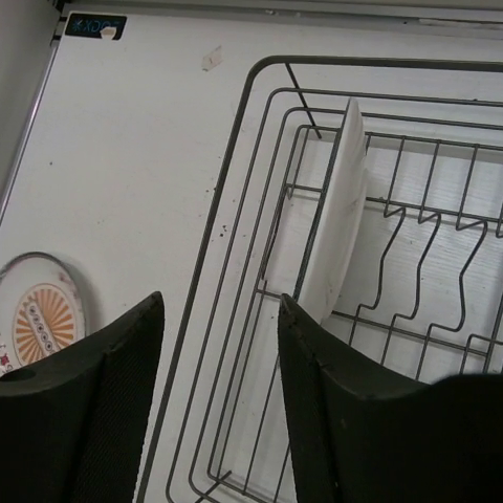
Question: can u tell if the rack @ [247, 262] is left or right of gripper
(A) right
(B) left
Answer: (A) right

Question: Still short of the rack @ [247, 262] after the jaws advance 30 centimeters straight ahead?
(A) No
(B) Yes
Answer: (A) No

